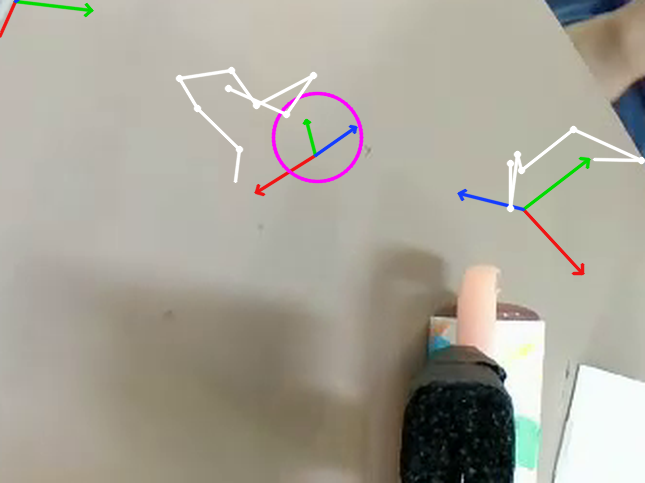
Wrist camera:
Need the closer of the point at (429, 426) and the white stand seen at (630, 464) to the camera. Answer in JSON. {"answer": "point at (429, 426)"}
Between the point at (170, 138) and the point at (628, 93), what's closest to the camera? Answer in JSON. {"answer": "point at (170, 138)"}
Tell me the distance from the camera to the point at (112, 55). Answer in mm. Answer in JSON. {"answer_mm": 180}
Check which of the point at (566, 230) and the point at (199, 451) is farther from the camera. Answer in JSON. {"answer": "point at (566, 230)"}
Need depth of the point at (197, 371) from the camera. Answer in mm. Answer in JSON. {"answer_mm": 198}
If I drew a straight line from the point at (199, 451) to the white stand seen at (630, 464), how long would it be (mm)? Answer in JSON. {"answer_mm": 264}
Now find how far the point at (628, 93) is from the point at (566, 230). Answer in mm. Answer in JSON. {"answer_mm": 408}
